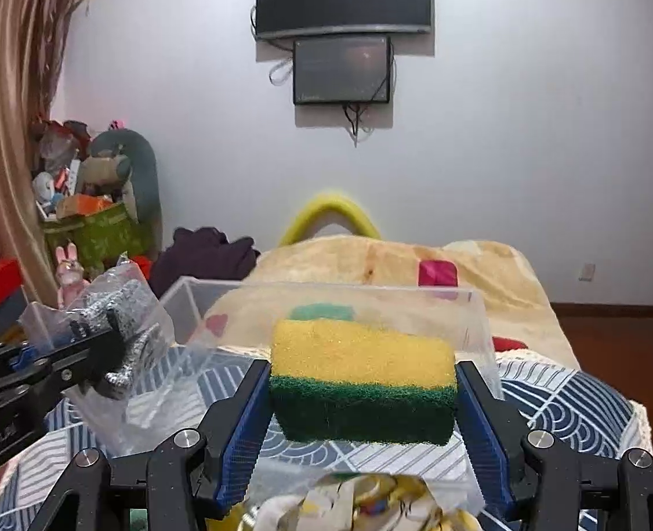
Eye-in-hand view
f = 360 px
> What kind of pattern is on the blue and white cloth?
Curved and straight stripes
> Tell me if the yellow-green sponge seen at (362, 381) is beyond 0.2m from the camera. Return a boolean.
false
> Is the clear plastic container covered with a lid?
No, its top is open.
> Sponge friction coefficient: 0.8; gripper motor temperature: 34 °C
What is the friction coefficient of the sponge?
0.8
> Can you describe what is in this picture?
A black robot gripper holds a two-colour sponge above a clear plastic container on a patterned cloth, with a screen on the wall and a pile of toys in the background.
